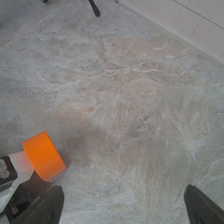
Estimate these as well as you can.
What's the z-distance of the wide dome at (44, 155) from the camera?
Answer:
0.20 metres
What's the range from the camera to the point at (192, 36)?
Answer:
0.45 metres
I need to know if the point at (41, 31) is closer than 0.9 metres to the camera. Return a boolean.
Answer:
true
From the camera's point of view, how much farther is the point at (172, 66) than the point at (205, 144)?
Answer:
0.09 metres
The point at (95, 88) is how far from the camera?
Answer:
0.38 metres
